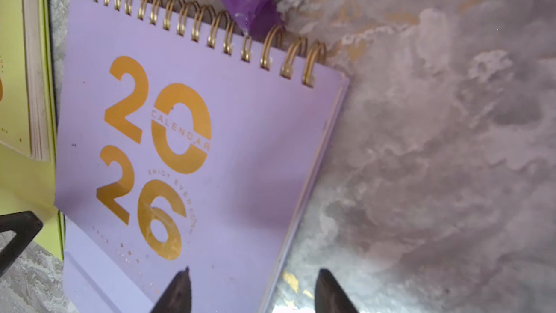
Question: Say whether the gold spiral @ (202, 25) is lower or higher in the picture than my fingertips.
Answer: higher

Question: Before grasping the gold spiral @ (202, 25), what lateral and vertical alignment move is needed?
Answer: 19 mm to the left, 70 mm up

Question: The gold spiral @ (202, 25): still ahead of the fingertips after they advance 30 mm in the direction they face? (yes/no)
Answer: yes

